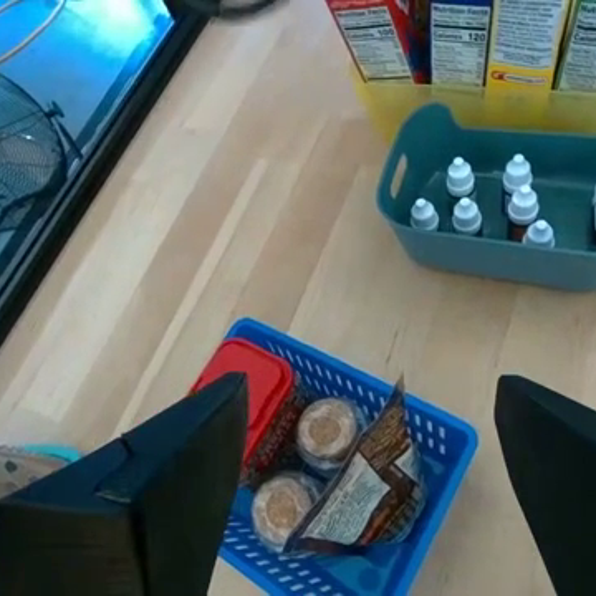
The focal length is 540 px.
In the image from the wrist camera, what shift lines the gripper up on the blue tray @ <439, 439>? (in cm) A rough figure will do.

right by 5, down by 10

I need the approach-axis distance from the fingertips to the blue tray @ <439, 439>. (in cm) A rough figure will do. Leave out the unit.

13

